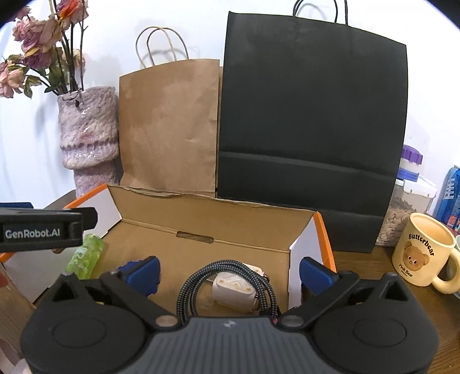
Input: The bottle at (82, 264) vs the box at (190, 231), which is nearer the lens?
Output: The bottle is closest.
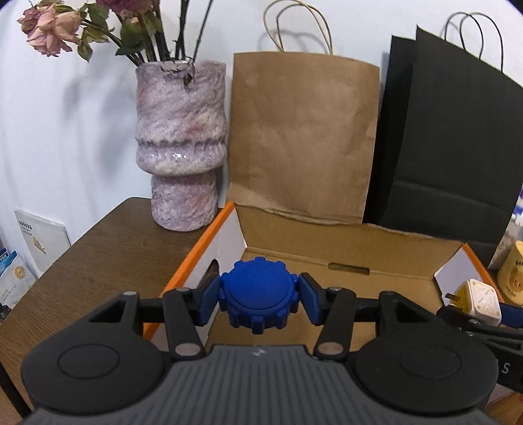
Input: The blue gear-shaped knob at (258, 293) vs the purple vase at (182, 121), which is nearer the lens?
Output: The blue gear-shaped knob is closest.
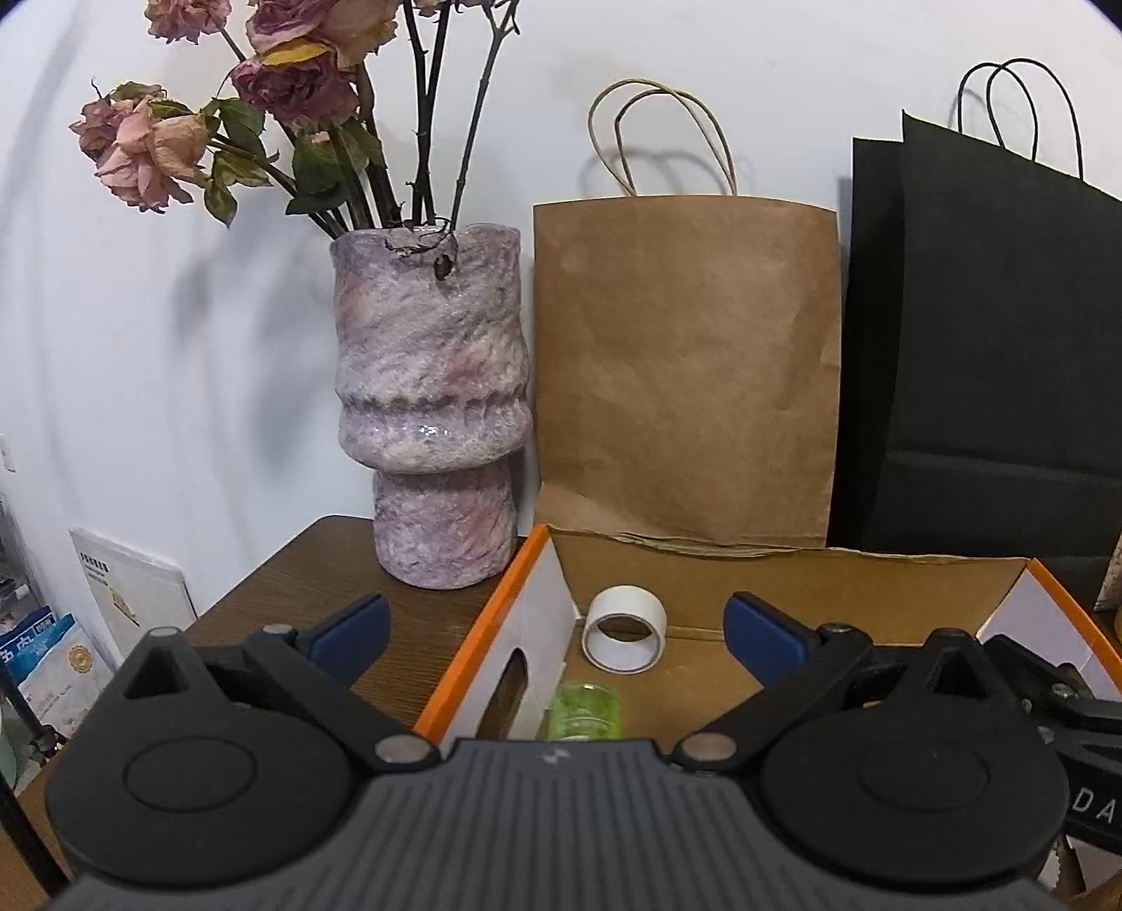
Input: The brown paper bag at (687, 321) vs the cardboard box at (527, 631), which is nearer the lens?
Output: The cardboard box is closest.
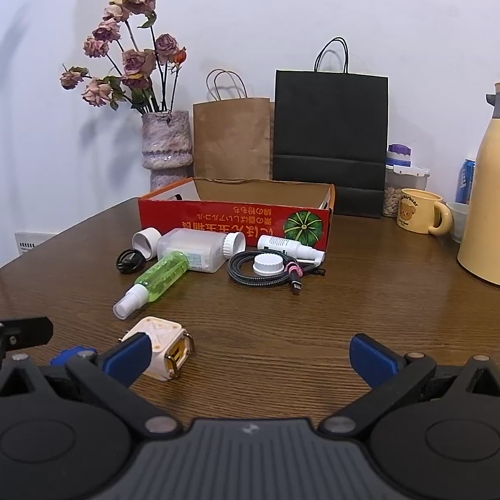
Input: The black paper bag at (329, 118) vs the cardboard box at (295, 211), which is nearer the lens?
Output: The cardboard box is closest.
